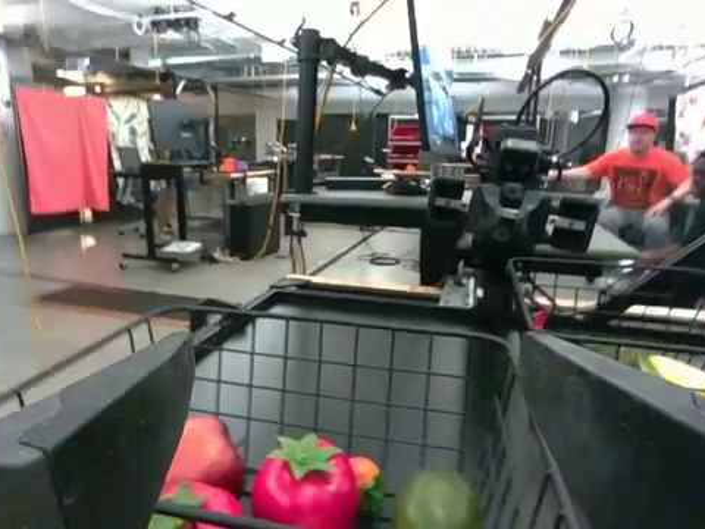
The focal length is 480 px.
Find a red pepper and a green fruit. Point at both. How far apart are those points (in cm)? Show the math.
Red pepper: at (304, 497), depth ≈ 28.6 cm
Green fruit: at (435, 506), depth ≈ 28.5 cm
Difference across the image ≈ 7.9 cm
Depth difference = 28.6 - 28.5 = 0.1 cm
Total distance = √(difference across the image² + depth difference²) = √(7.9² + 0.1²) = 7.9 cm
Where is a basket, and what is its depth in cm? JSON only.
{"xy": [696, 321], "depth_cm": 68.7}
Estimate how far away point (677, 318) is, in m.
0.698
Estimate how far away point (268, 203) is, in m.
4.958
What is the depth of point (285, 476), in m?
0.294
